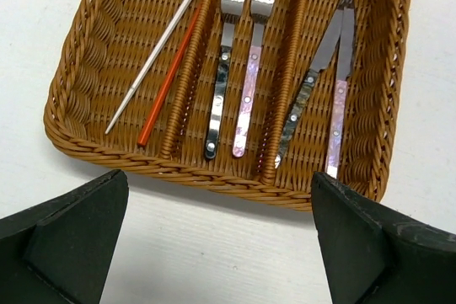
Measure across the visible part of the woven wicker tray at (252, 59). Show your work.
Real span ≈ 29.7 cm
Opposite edges: (67, 36), (400, 78)
Span in the image = √((400 − 67)² + (78 − 36)²) = 336 px
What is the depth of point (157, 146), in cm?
32.1
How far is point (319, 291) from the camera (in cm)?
32.4
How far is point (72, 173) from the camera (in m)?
0.314
